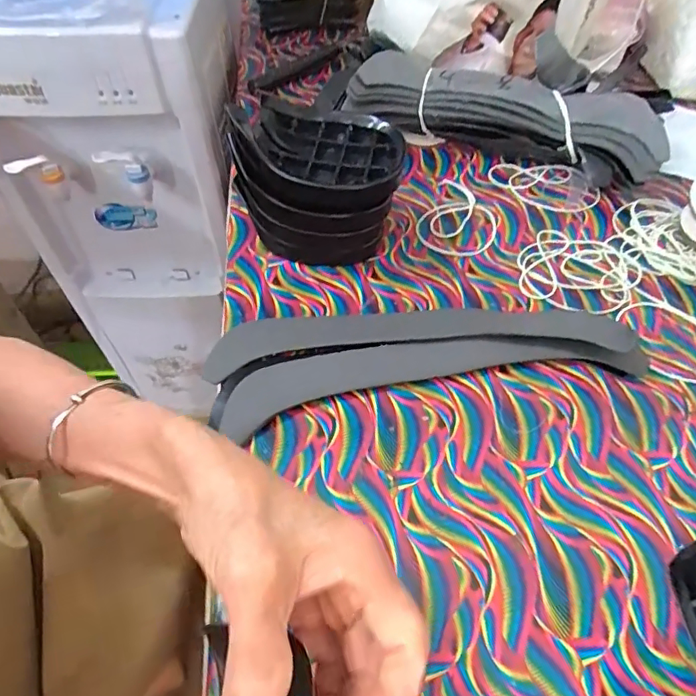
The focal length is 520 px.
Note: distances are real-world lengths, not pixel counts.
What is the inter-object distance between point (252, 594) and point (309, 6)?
800 mm

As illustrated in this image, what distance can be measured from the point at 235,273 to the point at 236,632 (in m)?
0.304

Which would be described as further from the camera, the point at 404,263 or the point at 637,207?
the point at 637,207

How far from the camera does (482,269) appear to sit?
447 millimetres

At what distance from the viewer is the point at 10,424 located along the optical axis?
0.301 meters

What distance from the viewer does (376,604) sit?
8.53 inches

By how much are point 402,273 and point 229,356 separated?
0.161 m

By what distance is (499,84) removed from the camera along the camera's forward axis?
20.48 inches

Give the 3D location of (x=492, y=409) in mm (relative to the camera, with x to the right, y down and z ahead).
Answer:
(100, 42, 361)

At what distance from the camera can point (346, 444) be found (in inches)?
13.50

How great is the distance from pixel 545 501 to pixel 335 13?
0.732 metres

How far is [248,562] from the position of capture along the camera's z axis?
19.9 centimetres

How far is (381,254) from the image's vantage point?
456mm

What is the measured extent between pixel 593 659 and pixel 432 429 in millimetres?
151

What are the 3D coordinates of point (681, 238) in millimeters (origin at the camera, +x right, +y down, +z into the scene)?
(299, -98, 468)

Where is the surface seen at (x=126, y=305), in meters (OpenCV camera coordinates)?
(-0.353, -0.068, 0.833)

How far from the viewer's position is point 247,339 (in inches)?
15.33

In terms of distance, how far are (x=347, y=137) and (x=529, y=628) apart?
14.36 inches

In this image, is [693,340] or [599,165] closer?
[693,340]

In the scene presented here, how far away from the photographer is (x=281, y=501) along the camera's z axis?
221 millimetres

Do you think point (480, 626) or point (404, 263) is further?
point (404, 263)

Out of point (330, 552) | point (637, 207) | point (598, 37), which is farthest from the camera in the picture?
point (598, 37)

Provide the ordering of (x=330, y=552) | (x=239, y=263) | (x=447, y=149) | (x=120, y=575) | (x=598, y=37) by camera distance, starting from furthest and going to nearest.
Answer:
(x=598, y=37), (x=447, y=149), (x=239, y=263), (x=120, y=575), (x=330, y=552)
